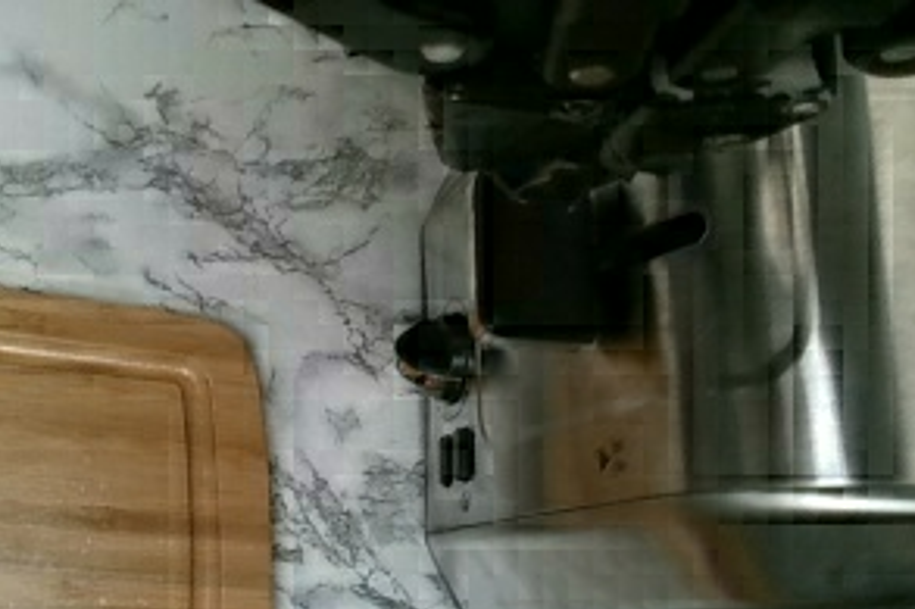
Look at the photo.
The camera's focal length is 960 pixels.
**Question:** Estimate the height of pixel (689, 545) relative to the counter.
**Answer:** It's 15.5 cm up.

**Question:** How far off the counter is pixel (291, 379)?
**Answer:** Its height is 0.0 cm.

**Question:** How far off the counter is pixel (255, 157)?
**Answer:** It's 0.0 cm up.

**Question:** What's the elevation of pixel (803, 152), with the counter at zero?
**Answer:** Its height is 18.5 cm.

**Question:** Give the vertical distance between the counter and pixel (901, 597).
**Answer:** Its height is 17.4 cm.

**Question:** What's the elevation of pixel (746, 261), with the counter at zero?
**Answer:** Its height is 17.6 cm.

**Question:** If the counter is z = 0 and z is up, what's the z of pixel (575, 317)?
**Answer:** Its height is 15.1 cm.

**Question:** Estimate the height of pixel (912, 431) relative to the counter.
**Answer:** Its height is 18.4 cm.

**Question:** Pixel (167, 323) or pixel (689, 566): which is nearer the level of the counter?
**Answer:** Pixel (167, 323) is lower.

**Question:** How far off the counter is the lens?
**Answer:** It's 33.0 cm up.

